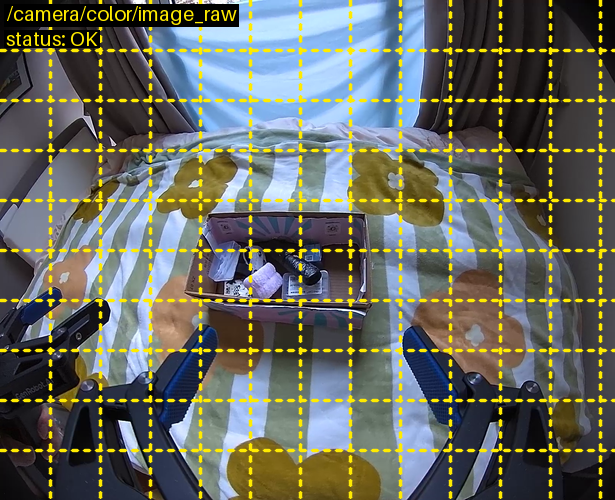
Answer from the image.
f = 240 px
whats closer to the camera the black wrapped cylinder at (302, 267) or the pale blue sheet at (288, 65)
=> Pretty sure it's the black wrapped cylinder.
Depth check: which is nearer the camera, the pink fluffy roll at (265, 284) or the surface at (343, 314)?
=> The surface at (343, 314), I think.
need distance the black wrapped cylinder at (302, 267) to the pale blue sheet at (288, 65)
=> Close to 76.6 cm.
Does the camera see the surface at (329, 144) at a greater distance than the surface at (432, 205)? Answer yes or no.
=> yes
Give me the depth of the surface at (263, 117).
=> Looks like 85.1 cm.
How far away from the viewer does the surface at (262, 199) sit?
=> Roughly 52.1 cm.
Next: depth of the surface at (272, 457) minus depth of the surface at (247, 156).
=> Something like -33.0 cm.
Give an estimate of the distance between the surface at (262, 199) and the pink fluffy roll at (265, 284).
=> approx 22.3 cm
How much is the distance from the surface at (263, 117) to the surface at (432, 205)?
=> Straight line: 76.8 cm.
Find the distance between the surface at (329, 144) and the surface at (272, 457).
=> I'd say 71.3 cm.
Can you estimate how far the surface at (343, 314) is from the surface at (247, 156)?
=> Approximately 50.1 cm.
